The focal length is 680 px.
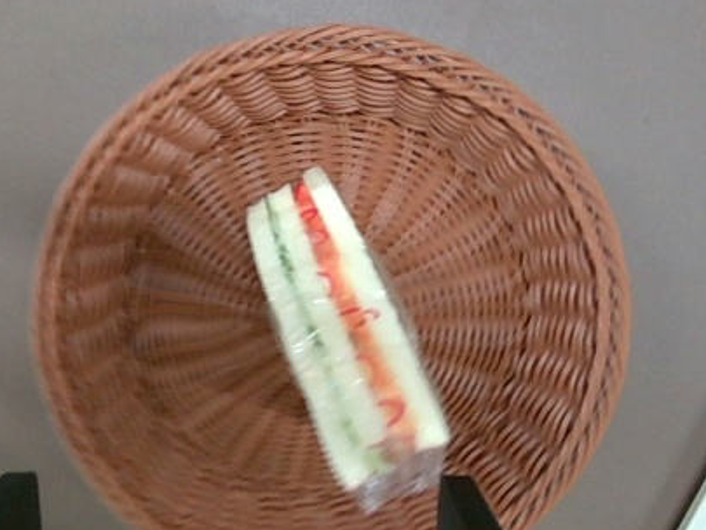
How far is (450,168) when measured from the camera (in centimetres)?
36.3

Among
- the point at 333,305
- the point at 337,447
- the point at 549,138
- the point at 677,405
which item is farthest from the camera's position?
the point at 677,405

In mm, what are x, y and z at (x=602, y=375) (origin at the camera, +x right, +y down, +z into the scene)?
(121, 54, 340)

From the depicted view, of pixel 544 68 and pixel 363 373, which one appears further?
pixel 544 68

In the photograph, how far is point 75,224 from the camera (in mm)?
315

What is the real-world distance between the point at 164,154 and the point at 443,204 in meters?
0.147

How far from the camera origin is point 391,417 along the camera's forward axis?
267mm

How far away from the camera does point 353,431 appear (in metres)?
0.269

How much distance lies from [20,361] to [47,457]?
62mm

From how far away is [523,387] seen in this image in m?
0.373

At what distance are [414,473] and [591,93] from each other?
0.740 feet

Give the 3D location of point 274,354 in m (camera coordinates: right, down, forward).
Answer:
(-0.044, 0.049, 0.370)

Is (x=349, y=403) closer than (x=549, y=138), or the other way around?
(x=349, y=403)

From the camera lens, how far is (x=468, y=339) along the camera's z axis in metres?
0.372

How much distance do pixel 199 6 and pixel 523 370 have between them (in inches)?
10.27

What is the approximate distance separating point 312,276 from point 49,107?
0.181m

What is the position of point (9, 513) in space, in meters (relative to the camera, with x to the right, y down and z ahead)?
(-0.068, 0.049, 0.127)

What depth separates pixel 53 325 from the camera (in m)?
0.325

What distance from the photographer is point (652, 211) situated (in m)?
0.385

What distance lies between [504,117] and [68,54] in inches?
9.02

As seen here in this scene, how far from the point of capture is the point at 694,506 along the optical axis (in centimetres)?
41.7

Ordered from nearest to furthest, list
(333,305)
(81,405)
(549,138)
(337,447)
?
(337,447) < (333,305) < (549,138) < (81,405)

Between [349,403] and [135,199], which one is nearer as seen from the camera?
[349,403]
